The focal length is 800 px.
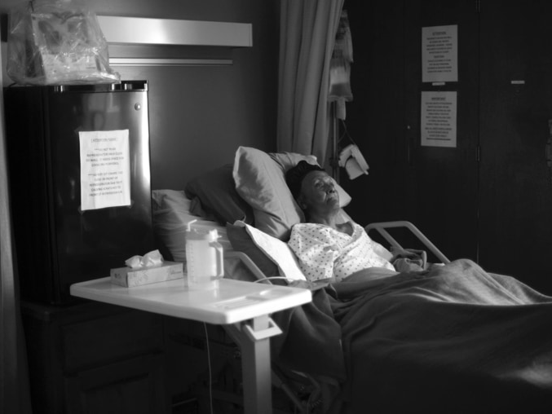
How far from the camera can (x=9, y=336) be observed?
266 cm

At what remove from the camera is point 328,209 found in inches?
135

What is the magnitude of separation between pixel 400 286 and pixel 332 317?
10.3 inches

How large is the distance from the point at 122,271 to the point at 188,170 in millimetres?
1285

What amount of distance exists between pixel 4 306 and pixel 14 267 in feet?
0.44

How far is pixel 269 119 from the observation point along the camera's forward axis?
416 cm

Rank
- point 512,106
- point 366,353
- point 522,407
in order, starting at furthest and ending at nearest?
point 512,106 → point 366,353 → point 522,407

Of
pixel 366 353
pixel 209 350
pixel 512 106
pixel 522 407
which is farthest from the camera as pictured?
pixel 512 106

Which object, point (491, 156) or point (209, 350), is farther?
point (491, 156)

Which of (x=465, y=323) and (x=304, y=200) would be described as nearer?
(x=465, y=323)

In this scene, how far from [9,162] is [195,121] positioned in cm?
116

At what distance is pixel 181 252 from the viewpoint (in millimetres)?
3035

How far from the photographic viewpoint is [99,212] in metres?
2.72

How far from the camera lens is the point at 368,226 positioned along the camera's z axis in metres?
3.72

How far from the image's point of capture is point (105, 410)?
2.79 metres

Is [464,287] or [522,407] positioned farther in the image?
[464,287]

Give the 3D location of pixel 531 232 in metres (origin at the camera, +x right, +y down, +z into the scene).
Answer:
(1.23, 0.12, 3.83)

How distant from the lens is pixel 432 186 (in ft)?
13.9

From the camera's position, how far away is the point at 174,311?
220 cm

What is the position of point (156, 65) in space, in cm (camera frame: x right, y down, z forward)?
(-53, -63, 357)

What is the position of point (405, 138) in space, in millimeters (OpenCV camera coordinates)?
(703, -369, 4329)

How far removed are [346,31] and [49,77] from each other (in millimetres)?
1809

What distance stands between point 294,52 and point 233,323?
207 centimetres
